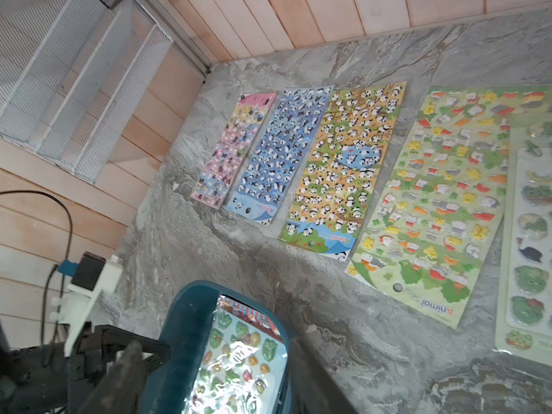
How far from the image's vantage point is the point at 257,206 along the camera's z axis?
435mm

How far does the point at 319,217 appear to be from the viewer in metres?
0.373

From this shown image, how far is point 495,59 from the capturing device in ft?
1.101

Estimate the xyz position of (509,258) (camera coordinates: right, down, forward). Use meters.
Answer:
(0.182, 0.038, 0.270)

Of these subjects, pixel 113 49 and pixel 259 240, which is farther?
pixel 113 49

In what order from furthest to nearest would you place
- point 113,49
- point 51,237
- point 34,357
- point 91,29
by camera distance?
point 51,237 → point 113,49 → point 91,29 → point 34,357

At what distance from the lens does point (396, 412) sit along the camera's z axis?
26.8 centimetres

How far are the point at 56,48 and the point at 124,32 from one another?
131mm

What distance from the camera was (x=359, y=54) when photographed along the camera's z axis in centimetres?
44.1

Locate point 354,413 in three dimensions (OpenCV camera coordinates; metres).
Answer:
(0.017, 0.044, 0.071)

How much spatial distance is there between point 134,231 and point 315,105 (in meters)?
0.475

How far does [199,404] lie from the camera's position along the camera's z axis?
330 millimetres

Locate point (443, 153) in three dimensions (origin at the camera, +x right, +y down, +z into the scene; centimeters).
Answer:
(16.6, -5.2, 32.6)

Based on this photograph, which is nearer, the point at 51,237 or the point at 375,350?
the point at 375,350

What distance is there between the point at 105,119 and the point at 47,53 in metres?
0.139

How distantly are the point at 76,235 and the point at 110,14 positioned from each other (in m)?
0.448

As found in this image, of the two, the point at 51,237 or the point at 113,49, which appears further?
the point at 51,237

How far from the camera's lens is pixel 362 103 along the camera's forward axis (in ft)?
1.322

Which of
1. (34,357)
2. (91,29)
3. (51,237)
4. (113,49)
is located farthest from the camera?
(51,237)

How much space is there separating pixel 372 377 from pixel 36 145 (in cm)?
60.7

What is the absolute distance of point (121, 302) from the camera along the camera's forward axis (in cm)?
54.0

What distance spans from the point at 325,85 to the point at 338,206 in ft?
0.653

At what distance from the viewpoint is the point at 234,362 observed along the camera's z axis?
327mm
